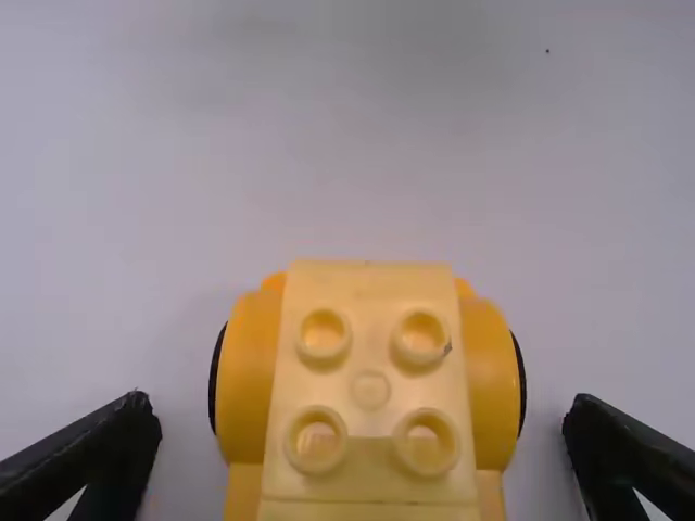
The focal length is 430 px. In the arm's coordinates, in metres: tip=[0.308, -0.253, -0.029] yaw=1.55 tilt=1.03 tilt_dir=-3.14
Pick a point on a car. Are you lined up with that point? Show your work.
Car: at (370, 379)
Spot straight below the gripper: (359, 418)
Offset right in the picture ≈ 0.003 m
Offset up in the picture ≈ -0.002 m
Picture right, in the arm's axes = (cos(yaw), sin(yaw)) = (cos(1.55), sin(1.55)) = (0.021, 1.000)
Picture up, in the arm's axes = (-sin(yaw), cos(yaw)) = (-1.000, 0.021)
Move = offset right × picture right + offset up × picture up = 0.003 × (0.021, 1.000) + (-0.002) × (-1.000, 0.021) = (0.002, 0.003) m
New position = tip + move = (0.308, -0.253) + (0.002, 0.003) = (0.310, -0.250) m
Distance to move = √(0.002² + 0.003²) = 0.004 m
Lined up (within 0.02 m)? 0.004 < 0.02, so yes
